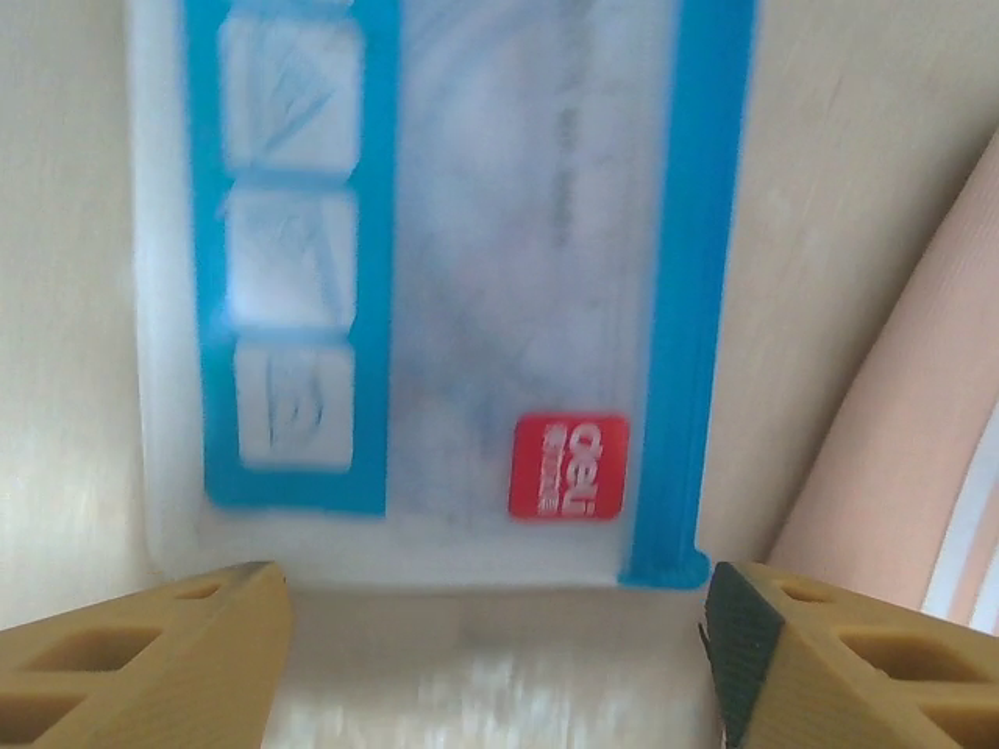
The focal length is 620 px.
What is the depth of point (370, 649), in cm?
9.8
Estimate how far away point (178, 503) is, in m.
0.09
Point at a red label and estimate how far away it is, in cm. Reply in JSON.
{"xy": [568, 467], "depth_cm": 9.9}
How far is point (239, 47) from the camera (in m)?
0.08
